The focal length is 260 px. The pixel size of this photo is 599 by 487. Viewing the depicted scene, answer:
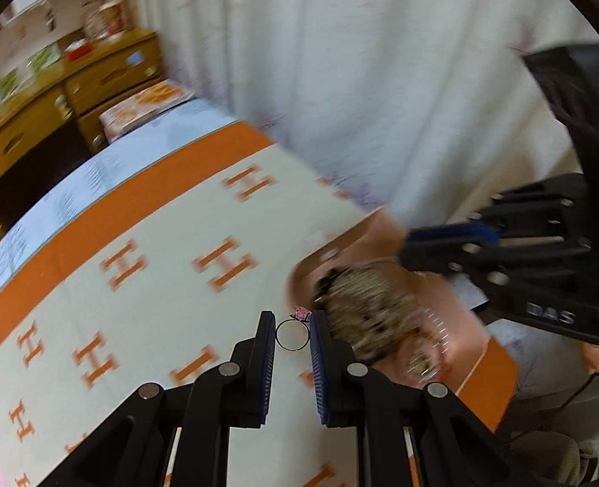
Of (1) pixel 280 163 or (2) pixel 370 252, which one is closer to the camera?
(2) pixel 370 252

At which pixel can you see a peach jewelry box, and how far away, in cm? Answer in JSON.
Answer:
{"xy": [451, 305], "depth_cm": 21.8}

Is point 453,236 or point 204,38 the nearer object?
point 453,236

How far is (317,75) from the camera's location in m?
0.306

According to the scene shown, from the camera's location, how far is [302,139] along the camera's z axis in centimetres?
41.2

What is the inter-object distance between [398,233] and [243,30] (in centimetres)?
45.0

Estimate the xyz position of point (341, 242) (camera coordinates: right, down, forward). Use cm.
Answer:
(4.0, -0.1, 24.6)

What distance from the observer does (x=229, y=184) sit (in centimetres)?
30.2

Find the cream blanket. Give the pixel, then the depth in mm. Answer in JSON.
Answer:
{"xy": [170, 305], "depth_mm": 222}

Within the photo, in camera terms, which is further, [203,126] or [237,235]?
[203,126]

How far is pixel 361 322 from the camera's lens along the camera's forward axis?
0.201 m

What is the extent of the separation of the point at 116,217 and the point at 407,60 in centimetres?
40.6

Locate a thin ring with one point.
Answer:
(291,334)

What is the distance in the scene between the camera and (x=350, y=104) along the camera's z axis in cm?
33.5

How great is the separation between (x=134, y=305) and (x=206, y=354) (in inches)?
3.51

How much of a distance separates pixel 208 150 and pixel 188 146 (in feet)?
0.113

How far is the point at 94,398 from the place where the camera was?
16.1cm

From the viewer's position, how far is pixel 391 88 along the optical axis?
29.3cm

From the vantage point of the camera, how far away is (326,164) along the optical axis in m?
0.445

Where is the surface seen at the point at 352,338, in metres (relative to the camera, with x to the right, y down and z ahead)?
(0.044, 0.077, 0.202)
